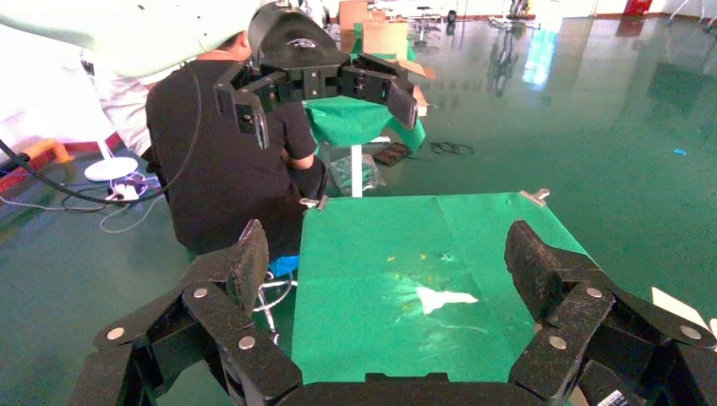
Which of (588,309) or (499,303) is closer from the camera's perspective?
(588,309)

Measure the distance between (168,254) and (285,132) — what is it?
3.872 feet

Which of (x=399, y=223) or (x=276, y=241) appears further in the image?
(x=276, y=241)

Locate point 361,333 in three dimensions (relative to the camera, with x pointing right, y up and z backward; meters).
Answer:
(0.001, -0.208, -0.606)

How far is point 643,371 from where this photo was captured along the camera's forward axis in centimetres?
9.1

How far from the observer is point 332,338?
1.959ft

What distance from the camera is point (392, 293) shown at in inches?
26.74

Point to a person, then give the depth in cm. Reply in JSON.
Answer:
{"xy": [220, 169], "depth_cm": 99.4}

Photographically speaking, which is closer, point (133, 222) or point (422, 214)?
point (422, 214)

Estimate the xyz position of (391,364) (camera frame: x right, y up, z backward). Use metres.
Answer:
(0.047, -0.239, -0.557)

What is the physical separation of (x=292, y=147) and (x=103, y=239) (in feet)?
4.770

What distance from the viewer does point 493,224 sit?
850 mm

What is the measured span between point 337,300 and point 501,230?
41.4cm

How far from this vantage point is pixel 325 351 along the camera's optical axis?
57.7 centimetres

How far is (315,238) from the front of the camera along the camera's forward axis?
81.6 cm

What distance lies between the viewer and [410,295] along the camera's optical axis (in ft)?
2.209

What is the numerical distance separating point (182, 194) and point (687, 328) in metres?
1.100

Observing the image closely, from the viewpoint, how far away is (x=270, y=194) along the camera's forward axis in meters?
1.080
